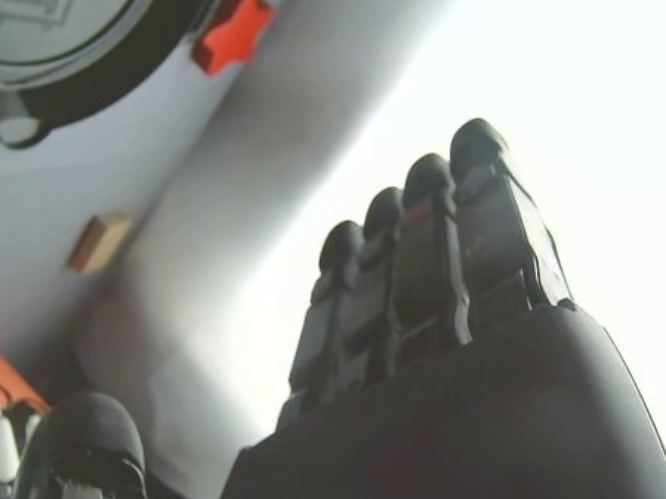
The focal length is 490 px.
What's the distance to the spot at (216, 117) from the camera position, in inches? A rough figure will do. around 16 in
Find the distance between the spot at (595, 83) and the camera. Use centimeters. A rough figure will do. around 35 cm
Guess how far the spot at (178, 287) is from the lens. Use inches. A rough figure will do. around 19 in
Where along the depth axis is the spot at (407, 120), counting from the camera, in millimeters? around 385 mm
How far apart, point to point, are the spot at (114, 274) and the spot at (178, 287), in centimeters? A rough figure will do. around 7 cm
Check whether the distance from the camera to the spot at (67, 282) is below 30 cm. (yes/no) no
